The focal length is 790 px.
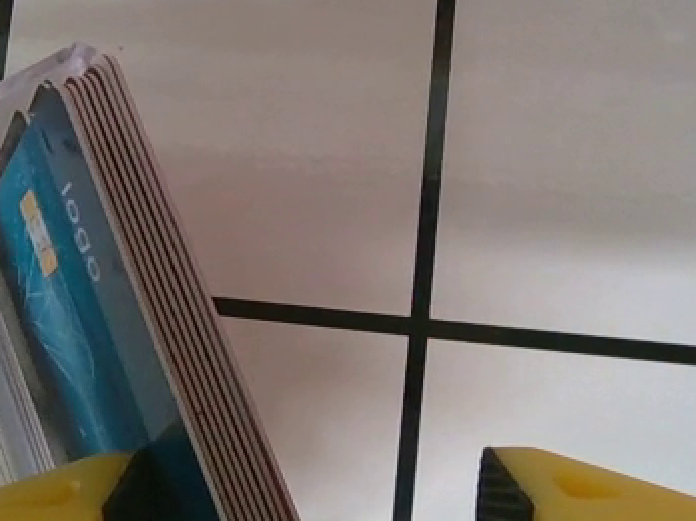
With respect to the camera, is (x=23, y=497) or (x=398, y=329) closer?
(x=23, y=497)

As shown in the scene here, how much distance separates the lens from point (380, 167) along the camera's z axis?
170 millimetres

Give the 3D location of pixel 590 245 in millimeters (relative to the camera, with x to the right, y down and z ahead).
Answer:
(50, -3, 168)

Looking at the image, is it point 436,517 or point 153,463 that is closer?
point 153,463

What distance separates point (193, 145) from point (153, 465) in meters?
0.089

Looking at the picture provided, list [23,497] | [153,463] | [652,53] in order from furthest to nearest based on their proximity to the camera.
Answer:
[652,53], [153,463], [23,497]

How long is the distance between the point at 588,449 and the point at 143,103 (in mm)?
120

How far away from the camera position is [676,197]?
0.167 metres

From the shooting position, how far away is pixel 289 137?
170 millimetres

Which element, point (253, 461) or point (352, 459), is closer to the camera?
point (253, 461)

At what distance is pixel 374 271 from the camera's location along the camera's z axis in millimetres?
170

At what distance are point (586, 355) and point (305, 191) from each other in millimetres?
68

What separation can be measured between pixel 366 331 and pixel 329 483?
0.108 ft

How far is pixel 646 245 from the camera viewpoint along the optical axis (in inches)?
6.60

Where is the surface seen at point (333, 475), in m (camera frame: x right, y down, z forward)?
(-0.003, 0.045, 0.170)

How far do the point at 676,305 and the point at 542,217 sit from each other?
32 millimetres

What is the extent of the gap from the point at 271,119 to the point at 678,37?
0.088m

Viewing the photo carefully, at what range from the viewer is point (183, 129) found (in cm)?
17.1

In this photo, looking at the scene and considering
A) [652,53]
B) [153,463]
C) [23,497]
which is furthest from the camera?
[652,53]

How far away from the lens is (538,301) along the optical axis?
0.169 metres

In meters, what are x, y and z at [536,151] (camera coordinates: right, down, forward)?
(0.040, -0.023, 0.168)

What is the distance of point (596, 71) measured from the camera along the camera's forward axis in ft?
0.550

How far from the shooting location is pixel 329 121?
0.557 ft
